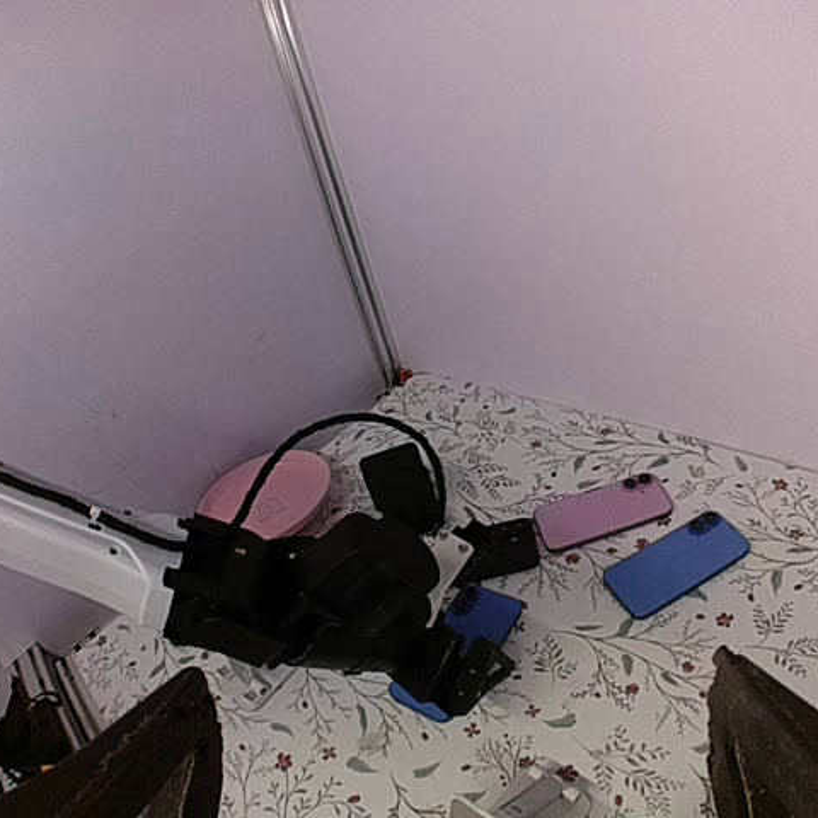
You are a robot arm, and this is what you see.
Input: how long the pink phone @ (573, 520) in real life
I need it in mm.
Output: 149
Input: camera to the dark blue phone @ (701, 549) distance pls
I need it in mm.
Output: 537
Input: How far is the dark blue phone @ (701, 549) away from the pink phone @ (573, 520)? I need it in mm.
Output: 145
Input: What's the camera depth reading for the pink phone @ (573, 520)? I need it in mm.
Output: 618
